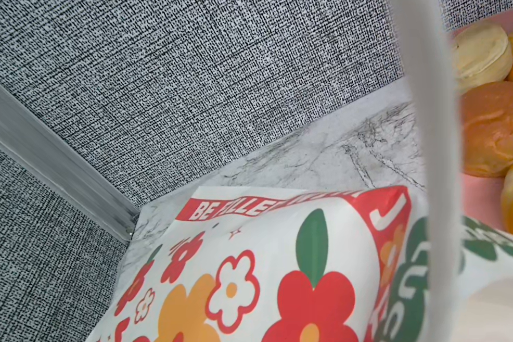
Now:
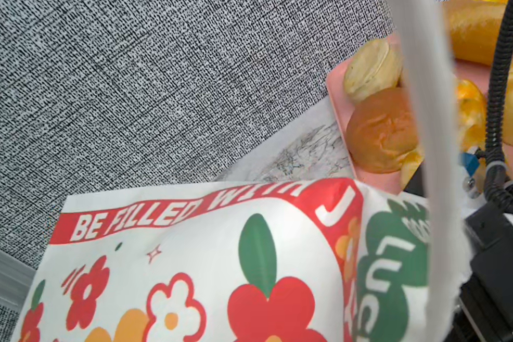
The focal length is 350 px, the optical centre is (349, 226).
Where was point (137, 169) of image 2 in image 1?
[219, 109]
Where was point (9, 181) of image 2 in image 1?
[103, 99]
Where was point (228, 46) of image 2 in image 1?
out of view
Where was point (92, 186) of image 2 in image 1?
[175, 119]
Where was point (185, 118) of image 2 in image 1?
[272, 67]
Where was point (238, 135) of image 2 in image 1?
[320, 93]
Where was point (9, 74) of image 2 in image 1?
out of view
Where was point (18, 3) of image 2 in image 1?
out of view
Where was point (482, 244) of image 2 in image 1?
moved
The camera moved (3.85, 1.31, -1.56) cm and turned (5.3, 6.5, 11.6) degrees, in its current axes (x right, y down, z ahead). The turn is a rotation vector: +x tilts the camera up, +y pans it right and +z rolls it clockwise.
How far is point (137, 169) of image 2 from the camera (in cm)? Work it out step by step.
Match in image 1: (219, 109)
Lens distortion: small, but non-square pixels can throw off triangulation
Depth ≈ 51.6 cm
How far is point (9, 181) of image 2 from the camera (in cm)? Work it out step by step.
Match in image 1: (103, 99)
Lens distortion: small, but non-square pixels can throw off triangulation
Depth ≈ 46.0 cm
